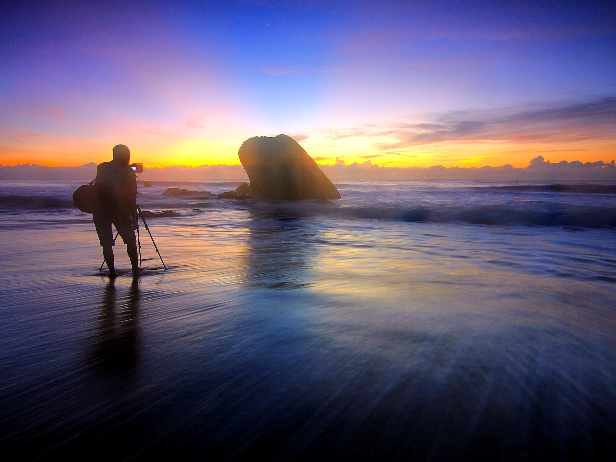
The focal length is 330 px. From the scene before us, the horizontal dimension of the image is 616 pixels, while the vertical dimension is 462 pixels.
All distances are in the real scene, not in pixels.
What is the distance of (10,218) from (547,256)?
21.1 m

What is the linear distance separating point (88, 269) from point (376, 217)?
15201mm

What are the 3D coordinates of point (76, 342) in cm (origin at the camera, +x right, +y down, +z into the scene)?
(-207, 99, 288)

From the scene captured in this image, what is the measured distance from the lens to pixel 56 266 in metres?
5.98

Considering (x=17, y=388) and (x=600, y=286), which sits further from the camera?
(x=600, y=286)

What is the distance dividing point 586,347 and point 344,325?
2214 millimetres

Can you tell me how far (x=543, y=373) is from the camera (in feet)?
8.45

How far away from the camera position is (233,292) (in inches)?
181

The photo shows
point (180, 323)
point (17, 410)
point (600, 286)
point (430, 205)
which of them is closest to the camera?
point (17, 410)

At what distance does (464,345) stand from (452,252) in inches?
220

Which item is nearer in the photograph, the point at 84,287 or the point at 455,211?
the point at 84,287

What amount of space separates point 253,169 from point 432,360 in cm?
2531

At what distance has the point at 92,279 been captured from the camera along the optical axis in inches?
201

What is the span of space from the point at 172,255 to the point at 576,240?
39.2 feet

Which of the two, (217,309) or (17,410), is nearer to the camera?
(17,410)

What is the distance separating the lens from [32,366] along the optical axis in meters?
2.46

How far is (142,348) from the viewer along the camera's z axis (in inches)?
111

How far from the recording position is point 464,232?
40.3ft

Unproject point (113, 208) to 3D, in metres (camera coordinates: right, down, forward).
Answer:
(-3.10, -0.37, 5.18)

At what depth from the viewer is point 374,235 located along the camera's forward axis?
11513 mm

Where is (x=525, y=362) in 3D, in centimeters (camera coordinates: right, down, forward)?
(178, 108, 275)

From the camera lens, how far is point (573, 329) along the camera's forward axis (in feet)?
11.5

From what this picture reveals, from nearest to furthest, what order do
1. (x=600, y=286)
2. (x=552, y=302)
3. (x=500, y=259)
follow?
(x=552, y=302) < (x=600, y=286) < (x=500, y=259)
